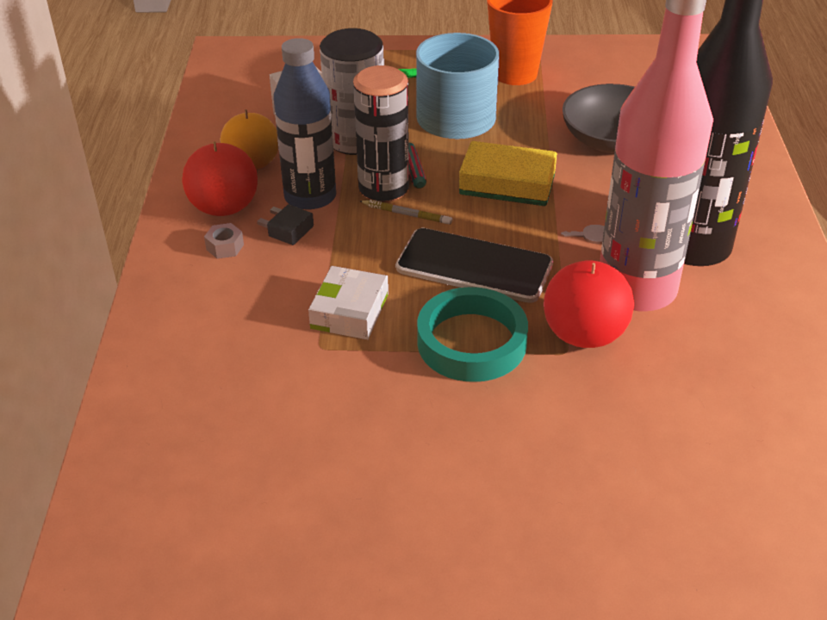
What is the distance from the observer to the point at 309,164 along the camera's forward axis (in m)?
1.096

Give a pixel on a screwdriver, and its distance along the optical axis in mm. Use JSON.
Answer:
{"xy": [416, 168], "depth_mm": 1161}

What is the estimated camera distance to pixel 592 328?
934mm

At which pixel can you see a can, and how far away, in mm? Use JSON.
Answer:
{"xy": [382, 133], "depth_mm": 1079}

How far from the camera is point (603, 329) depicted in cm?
93.6

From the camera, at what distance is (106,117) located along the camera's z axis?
8.576 ft

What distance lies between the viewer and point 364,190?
44.70 inches

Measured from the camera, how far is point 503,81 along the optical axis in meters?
1.314

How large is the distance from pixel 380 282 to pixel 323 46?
287 millimetres

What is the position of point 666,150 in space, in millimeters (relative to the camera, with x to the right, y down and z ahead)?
(206, -130, 896)

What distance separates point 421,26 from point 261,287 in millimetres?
2040

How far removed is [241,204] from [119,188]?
1.391 metres

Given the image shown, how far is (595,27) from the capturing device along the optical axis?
2925mm

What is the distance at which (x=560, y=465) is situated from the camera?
0.879 meters

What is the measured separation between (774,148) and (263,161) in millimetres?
558

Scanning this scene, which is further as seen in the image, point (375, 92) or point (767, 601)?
point (375, 92)

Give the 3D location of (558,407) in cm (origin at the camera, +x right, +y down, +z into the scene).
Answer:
(12.2, 8.2, 92.5)

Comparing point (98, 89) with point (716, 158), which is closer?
point (716, 158)

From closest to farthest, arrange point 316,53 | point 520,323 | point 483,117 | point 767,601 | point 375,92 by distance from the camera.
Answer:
point 767,601, point 520,323, point 375,92, point 483,117, point 316,53
